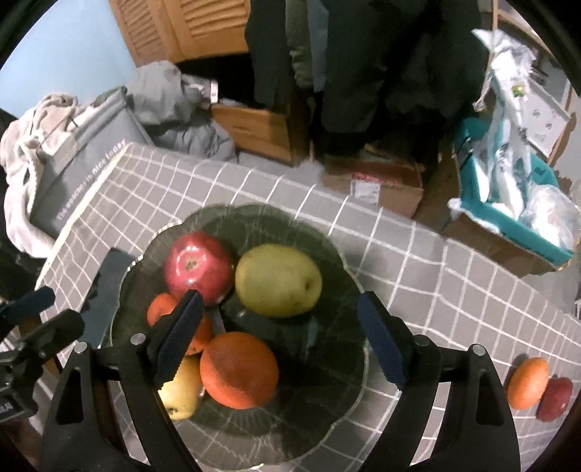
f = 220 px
Splitting the image with a vertical line between the green-yellow pear at (x=278, y=280) and the yellow pear at (x=180, y=392), is the yellow pear at (x=180, y=392) in the right or left part?
a. left
b. right
Answer:
a
Suppose the image is cut in two down the middle and only the left piece is saved. Is the yellow pear at (x=180, y=392) in the saved piece?
a. no
b. yes
Answer:
b
